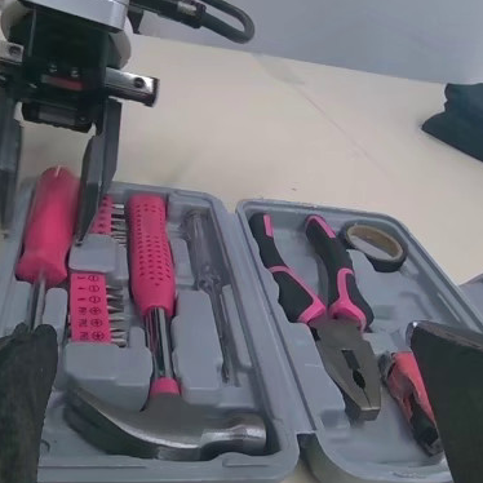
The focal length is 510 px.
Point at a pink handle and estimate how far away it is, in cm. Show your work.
Pixel: (48, 235)
Edges: (28, 220), (72, 231)
Span in the image = √((72 - 28)² + (231 - 220)²) = 45 px
Actual span ≈ 2.2 cm
Distance from the camera = focal length · actual span / span in the image = 510 · 2.2 / 45 = 24.9 cm
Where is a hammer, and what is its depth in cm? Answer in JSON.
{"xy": [171, 429], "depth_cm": 18.2}
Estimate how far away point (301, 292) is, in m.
0.261
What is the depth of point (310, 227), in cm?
31.9
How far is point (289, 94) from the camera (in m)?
0.608
